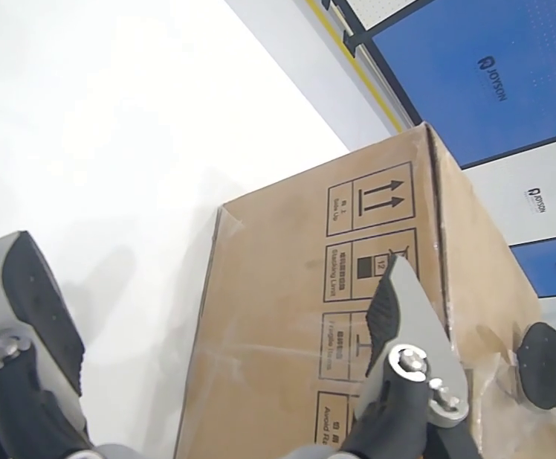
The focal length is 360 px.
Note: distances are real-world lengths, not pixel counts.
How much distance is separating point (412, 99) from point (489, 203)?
1412 millimetres

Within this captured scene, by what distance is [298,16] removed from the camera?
6.362ft

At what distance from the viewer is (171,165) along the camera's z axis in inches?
10.58

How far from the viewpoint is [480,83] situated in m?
2.549

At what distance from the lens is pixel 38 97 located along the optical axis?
194 mm

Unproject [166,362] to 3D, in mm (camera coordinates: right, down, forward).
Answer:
(-73, 90, 227)

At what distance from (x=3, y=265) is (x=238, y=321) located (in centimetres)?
16.7

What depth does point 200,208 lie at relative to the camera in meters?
0.283

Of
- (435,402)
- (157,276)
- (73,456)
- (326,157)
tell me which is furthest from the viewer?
(326,157)

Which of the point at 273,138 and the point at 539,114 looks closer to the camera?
the point at 273,138

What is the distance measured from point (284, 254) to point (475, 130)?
310.3 centimetres

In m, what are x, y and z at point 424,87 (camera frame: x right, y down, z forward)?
(0.995, -0.975, 2.643)

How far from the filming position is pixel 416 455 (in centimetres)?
7.2

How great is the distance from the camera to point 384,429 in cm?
7.3

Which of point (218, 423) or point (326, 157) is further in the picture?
point (326, 157)

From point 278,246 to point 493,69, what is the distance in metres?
2.782

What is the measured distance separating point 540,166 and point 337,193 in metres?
3.480

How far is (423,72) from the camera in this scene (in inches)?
100.03

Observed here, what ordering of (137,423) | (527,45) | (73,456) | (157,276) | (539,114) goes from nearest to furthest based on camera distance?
(73,456), (137,423), (157,276), (527,45), (539,114)

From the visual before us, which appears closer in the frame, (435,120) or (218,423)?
(218,423)

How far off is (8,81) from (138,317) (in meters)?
0.163

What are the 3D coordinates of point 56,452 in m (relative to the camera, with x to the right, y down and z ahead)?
(-0.040, 0.041, 0.056)

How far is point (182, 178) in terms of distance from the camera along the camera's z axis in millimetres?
275
